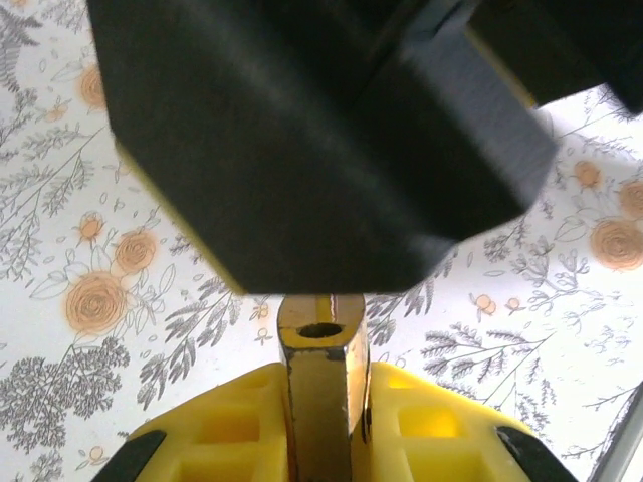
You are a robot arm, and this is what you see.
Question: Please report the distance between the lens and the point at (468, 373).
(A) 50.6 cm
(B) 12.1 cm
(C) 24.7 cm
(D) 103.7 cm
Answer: (C)

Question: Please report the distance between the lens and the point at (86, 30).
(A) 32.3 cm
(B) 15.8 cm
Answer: (A)

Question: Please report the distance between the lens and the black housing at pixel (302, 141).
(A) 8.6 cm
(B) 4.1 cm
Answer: (B)

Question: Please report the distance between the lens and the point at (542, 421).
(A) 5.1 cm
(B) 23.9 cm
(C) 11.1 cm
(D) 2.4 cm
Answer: (B)

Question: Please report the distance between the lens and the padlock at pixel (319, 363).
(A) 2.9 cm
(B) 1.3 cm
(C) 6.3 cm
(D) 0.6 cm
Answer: (C)

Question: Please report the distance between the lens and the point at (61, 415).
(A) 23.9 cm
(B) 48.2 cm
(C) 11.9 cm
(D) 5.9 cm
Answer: (A)

